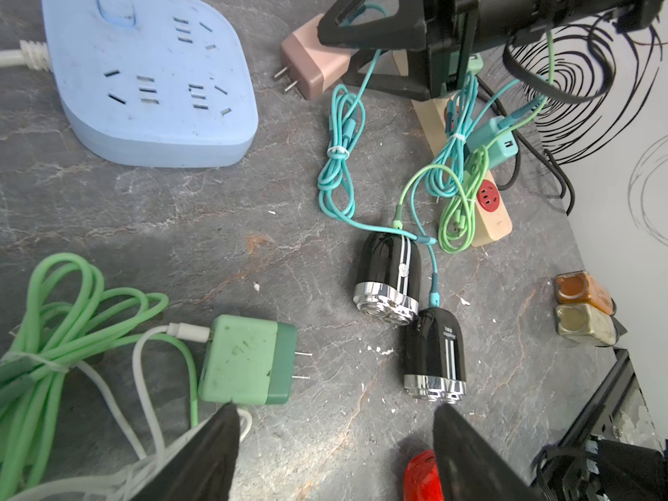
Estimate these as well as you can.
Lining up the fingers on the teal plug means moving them 16.1 cm right and 5.3 cm up.
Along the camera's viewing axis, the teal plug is 27.6 cm out.
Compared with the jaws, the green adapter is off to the left.
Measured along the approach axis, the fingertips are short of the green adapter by 4.4 cm.
